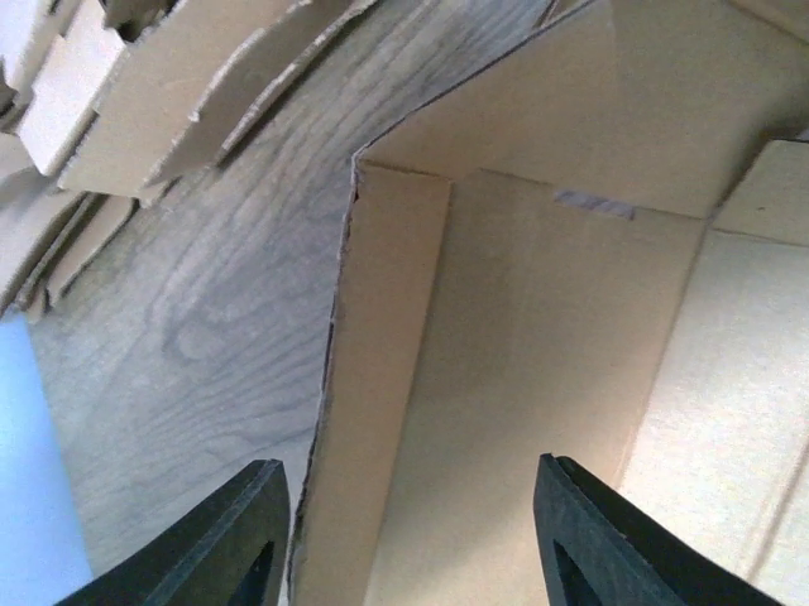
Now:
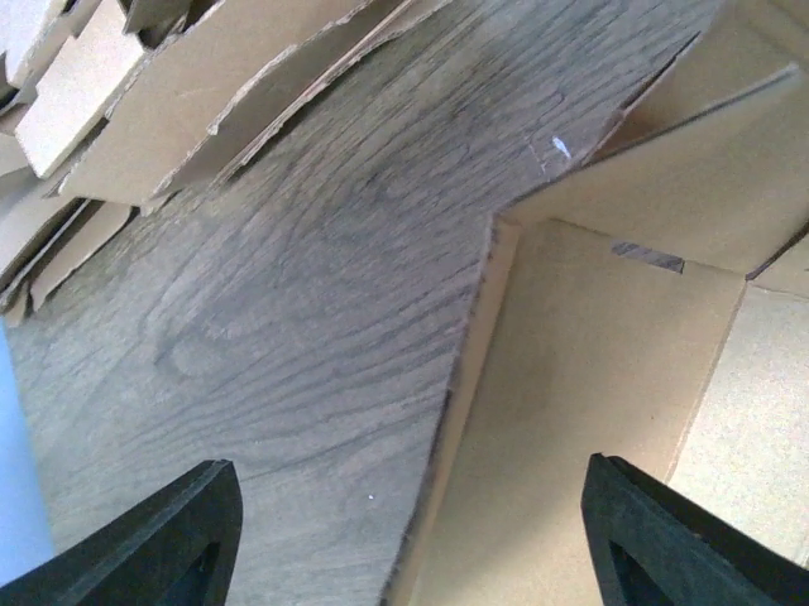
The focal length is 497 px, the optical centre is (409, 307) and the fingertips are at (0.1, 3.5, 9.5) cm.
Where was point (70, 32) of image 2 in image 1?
[57, 32]
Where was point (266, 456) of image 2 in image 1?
[266, 431]
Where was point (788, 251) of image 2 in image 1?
[736, 190]
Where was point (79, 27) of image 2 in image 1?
[64, 27]
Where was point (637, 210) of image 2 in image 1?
[566, 153]
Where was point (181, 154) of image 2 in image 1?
[167, 143]
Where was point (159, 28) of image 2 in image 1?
[142, 22]
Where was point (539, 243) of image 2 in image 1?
[472, 194]
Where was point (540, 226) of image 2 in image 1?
[469, 177]
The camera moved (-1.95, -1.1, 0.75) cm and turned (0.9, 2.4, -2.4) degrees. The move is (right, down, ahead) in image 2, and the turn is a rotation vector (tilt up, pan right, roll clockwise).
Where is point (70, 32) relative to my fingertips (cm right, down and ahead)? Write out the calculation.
In image 1: (57, 32)
Lens distortion: small
With the camera's turn undone = (57, 32) rotated by (-0.9, -2.4, 2.4) degrees = (40, 19)
Disparity in x = 40 - 70 = -30 px
Pixels from centre = 40 - 409 = -369 px
Depth = (focal length * move right - pixels from centre * move ahead) / disparity = (497 * (-1.95) - (-369) * 0.75) / (-30) = (-969.15 - (-276.75)) / (-30) = -692.4 / (-30) = 23.1 cm
Right of the camera: about -16.0 cm
Down from the camera: about -13.0 cm
From the fingertips = (right, down, depth) - fingertips = (-16.0, -13.0, 23.1) - (0.1, 3.5, 9.5) = (-16.1, -16.5, 13.6) cm
Between the fingers? no
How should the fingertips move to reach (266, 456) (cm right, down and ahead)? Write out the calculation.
In image 1: (266, 431)
Lens distortion: small
With the camera's turn undone = (266, 431) rotated by (-0.9, -2.4, 2.4) degrees = (237, 434)
Disparity in x = 237 - 266 = -29 px
Pixels from centre = 237 - 409 = -172 px
Depth = (focal length * move right - pixels from centre * move ahead) / disparity = (497 * (-1.95) - (-172) * 0.75) / (-29) = (-969.15 - (-129)) / (-29) = -840.15 / (-29) = 29.0 cm
Right of the camera = (x - centre x) * depth / focal length = (266 - 409) * 29.0 / 497 = -8.3 cm
Down from the camera = (y - centre y) * depth / focal length = (456 - 307) * 29.0 / 497 = 8.7 cm
From the fingertips = (right, down, depth) - fingertips = (-8.3, 8.7, 29.0) - (0.1, 3.5, 9.5) = (-8.4, 5.2, 19.5) cm
Between the fingers? no
